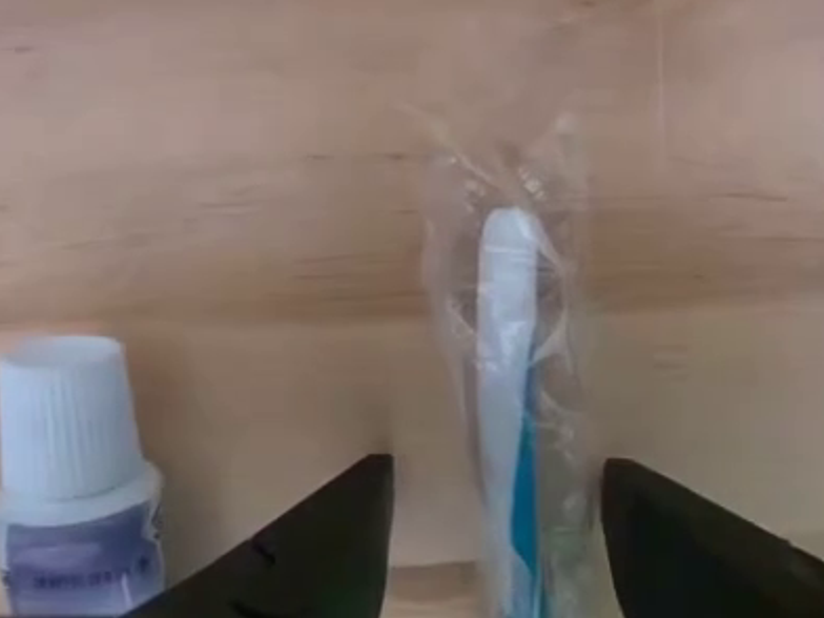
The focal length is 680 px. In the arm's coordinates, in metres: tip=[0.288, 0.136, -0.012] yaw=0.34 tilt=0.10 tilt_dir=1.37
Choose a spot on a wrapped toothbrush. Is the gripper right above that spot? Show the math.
Wrapped toothbrush: pixel (513, 406)
Spot straight below the gripper: (513, 483)
Offset right in the image ≈ 0.000 m
Offset up in the image ≈ 0.014 m
Image right, in the arm's axes = (cos(yaw), sin(yaw)) = (cos(0.34), sin(0.34)) = (0.943, 0.333)
Image up, in the arm's axes = (-sin(yaw), cos(yaw)) = (-0.333, 0.943)
Move = offset right × image right + offset up × image up = 0.000 × (0.943, 0.333) + 0.014 × (-0.333, 0.943) = (-0.005, 0.013) m
New position = tip + move = (0.288, 0.136) + (-0.005, 0.013) = (0.283, 0.149) m
Length of the move = √((-0.005)² + 0.013²) = 0.014 m
Lined up (within 0.02 m)? 0.014 < 0.02, so yes
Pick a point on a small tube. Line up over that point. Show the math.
Small tube: pixel (70, 488)
Spot straight below the gripper: (513, 483)
Offset right in the image ≈ -0.059 m
Offset up in the image ≈ 0.009 m
Image right, in the arm's axes = (cos(yaw), sin(yaw)) = (cos(0.34), sin(0.34)) = (0.943, 0.333)
Image up, in the arm's axes = (-sin(yaw), cos(yaw)) = (-0.333, 0.943)
Move = offset right × image right + offset up × image up = -0.059 × (0.943, 0.333) + 0.009 × (-0.333, 0.943) = (-0.059, -0.011) m
New position = tip + move = (0.288, 0.136) + (-0.059, -0.011) = (0.229, 0.125) m
Length of the move = √((-0.059)² + (-0.011)²) = 0.060 m
Lined up to begin with (within 0.02 m)? 0.060 ≥ 0.02, so no
